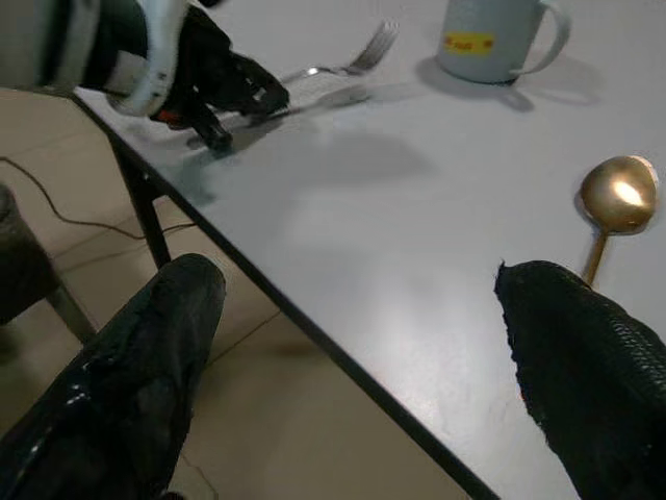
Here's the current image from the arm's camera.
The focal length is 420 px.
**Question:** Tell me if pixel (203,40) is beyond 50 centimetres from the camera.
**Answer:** Nope.

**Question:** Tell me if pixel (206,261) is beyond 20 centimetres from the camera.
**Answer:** Nope.

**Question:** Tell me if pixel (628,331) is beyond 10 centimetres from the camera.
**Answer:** Nope.

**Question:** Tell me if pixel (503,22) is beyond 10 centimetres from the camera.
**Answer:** Yep.

